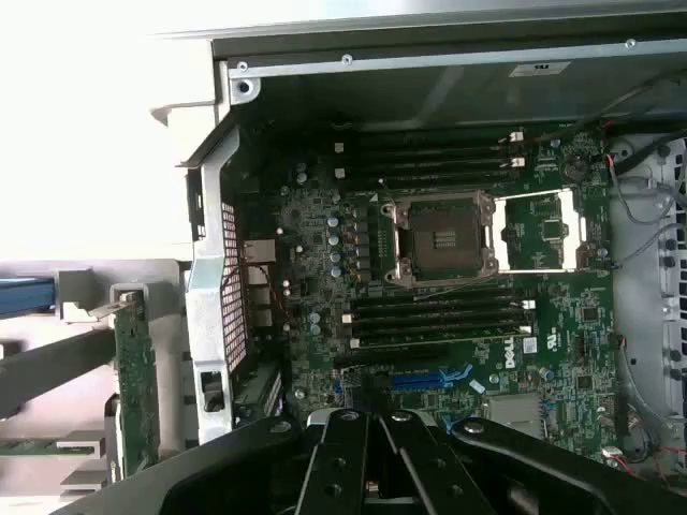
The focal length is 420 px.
Q1. Let me know the depth of the spot at pixel <150, 264>. Use inches. No need to be exact. Digits only.
A1. 14

Q2. Can you tell if the spot at pixel <77, 182> is closer to the camera than the spot at pixel <462, 493>? (Y/N)
A2. N

Q3. Tell me if the spot at pixel <333, 147> is nearer to the camera than 31 inches. (Y/N)
A3. Y

Q4. The spot at pixel <480, 226> is how far from the camera, in inches? No need to be exact. Digits only.
A4. 14

Q5. How much distance separates the camera from the spot at pixel <269, 137>, in inches? No need to be exact. Digits only.
A5. 13

Q6. Work out how far the spot at pixel <430, 162> is from the camera's viewpoint. Use inches. No need to be exact. Digits only.
A6. 14

Q7. Please determine how far apart the spot at pixel <462, 493> and the spot at pixel <430, 162> are. Use inches. No need to be exact. Digits only.
A7. 12

